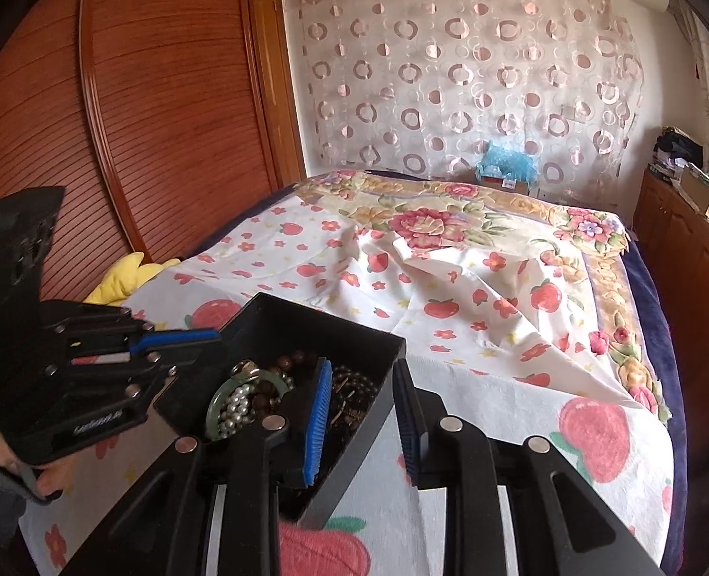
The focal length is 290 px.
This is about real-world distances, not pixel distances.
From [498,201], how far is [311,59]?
166.7 centimetres

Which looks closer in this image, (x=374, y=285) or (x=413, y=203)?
(x=374, y=285)

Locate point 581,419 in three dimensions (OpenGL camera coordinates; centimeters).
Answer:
(17.6, -10.1, -15.8)

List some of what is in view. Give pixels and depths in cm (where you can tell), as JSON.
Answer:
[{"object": "green bangle", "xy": [217, 403]}, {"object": "rumpled strawberry sheet", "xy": [482, 307], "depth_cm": 56.6}, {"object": "black open box", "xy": [326, 330], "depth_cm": 20.6}]

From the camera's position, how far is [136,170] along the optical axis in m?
0.655

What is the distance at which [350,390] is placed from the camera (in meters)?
0.202

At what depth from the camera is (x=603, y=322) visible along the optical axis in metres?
0.535

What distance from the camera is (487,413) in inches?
7.20

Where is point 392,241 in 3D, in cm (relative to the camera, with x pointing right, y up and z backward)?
(11.0, 13.8, -84.6)

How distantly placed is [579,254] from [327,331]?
37.67 inches

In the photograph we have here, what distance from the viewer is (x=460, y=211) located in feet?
3.348

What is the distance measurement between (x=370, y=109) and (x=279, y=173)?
93.4 centimetres

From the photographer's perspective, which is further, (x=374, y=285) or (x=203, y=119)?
(x=203, y=119)

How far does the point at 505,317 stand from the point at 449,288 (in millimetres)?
175

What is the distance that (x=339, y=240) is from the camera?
93.1cm

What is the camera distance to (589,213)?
0.869m

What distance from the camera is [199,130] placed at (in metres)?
0.823

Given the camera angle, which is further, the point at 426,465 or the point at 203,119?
the point at 203,119
